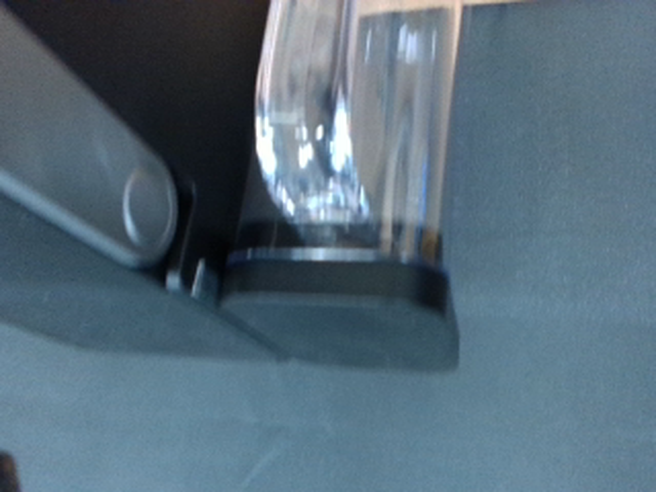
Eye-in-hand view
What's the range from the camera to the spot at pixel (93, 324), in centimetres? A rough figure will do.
That's 26 cm.

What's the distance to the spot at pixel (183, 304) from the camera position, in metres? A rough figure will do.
I'd say 0.21 m.

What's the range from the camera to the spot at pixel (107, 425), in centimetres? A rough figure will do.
It's roughly 43 cm from the lens.

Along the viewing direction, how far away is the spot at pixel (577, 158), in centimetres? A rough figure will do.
The camera is 42 cm from the spot at pixel (577, 158).

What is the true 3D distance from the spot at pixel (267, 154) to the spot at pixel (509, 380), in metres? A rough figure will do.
Around 0.25 m.

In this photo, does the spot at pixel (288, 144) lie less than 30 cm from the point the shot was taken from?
Yes.

